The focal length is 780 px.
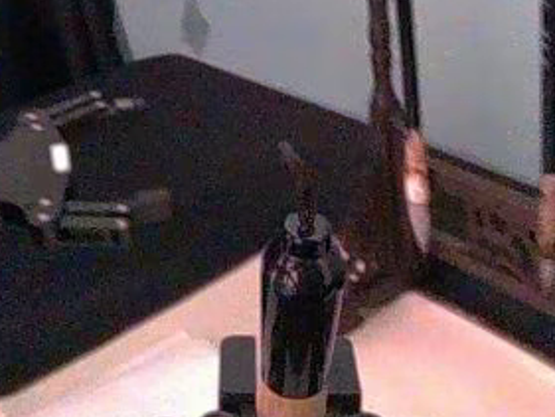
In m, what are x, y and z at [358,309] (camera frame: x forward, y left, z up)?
(0.479, -0.048, -0.059)

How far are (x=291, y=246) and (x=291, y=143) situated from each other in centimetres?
55.7

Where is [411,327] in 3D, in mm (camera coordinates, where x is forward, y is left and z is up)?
(474, -79, -69)

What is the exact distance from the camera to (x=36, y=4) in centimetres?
99.1

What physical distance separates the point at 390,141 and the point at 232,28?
0.44 metres

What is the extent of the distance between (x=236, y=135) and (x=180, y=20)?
25.0cm

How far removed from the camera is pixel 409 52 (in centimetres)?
38.0

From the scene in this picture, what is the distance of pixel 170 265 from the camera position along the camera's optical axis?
0.57 meters

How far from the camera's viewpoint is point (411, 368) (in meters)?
0.45

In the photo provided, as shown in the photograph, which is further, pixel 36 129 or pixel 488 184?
pixel 36 129

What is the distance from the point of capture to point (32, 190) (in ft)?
1.40

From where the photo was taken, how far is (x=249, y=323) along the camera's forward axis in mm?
505

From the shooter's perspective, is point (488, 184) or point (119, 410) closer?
point (488, 184)

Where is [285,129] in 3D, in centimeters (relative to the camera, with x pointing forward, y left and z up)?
(72.7, -0.7, 7.5)

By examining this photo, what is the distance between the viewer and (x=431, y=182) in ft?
1.39

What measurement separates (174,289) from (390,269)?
0.516 ft

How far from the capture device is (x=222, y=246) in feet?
1.92

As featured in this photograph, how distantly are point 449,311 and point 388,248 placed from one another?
2.11 inches

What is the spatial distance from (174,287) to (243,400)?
14.97 inches

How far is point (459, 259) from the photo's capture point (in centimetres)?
43.2
